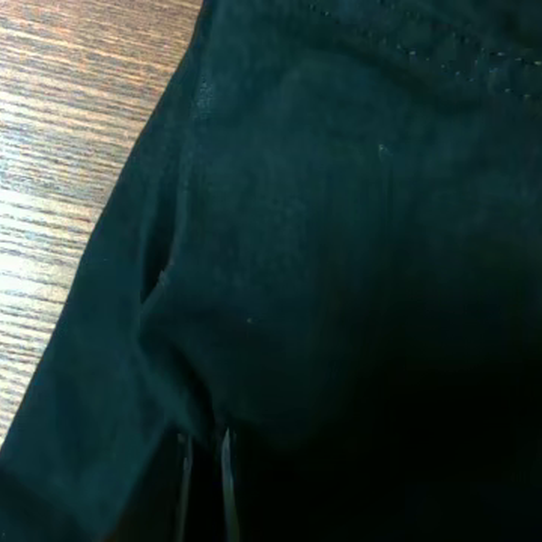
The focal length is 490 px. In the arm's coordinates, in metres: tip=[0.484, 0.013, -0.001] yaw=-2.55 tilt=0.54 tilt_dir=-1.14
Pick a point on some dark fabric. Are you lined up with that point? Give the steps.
Dark fabric: at (384, 286)
Where the gripper would land: (206, 437)
Offset right in the image ≈ 0.039 m
Offset up in the image ≈ 0.031 m
Image right, in the arm's axes = (cos(yaw), sin(yaw)) = (cos(-2.55), sin(-2.55)) = (-0.830, -0.558)
Image up, in the arm's axes = (-sin(yaw), cos(yaw)) = (0.558, -0.830)
Move = offset right * image right + offset up * image up = 0.039 * (-0.830, -0.558) + 0.031 * (0.558, -0.830) = (-0.015, -0.047) m
Target = tip + move = (0.484, 0.013) + (-0.015, -0.047) = (0.469, -0.034) m
Length of the move = sqrt((-0.015)^2 + (-0.047)^2) = 0.049 m
Lined up (within 0.02 m)? 0.049 >= 0.02, so no
